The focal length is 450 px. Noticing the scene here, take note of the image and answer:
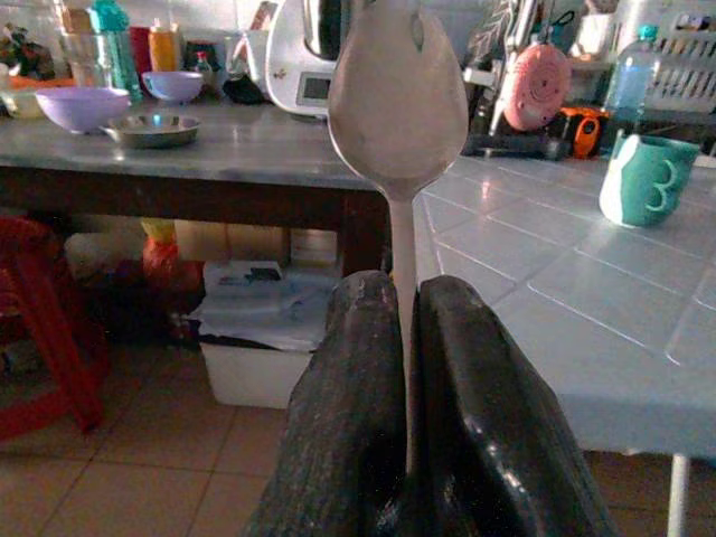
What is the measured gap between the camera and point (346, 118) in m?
0.121

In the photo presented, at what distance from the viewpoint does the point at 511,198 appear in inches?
22.80

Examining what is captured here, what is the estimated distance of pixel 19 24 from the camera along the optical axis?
118.1 cm

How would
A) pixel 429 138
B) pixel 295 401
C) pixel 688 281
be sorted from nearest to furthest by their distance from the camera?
1. pixel 295 401
2. pixel 429 138
3. pixel 688 281

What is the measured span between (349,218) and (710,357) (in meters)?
0.484

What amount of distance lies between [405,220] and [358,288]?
0.130 feet

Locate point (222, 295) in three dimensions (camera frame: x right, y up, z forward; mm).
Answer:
(-347, -86, 1195)

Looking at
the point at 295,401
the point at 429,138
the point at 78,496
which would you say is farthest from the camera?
the point at 78,496

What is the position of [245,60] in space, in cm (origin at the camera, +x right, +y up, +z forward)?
(-28.4, 52.7, 118.5)

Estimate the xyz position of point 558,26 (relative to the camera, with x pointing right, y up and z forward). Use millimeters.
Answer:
(471, 546, 1042)

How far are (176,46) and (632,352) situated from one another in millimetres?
1253

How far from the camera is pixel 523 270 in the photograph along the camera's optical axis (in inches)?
15.33

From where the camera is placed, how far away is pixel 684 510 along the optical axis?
0.651 meters

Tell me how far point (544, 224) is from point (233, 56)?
3.291 feet

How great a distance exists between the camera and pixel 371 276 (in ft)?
0.314

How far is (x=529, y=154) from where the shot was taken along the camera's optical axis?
81.1cm

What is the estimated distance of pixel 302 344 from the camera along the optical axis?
3.543 ft

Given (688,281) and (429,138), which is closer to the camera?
(429,138)

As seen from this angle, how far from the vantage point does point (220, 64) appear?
1.211 metres

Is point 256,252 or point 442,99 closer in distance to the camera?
point 442,99

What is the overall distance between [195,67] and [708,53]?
113.2 centimetres

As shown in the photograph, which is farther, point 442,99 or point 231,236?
point 231,236

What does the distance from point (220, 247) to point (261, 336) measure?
1.018 feet
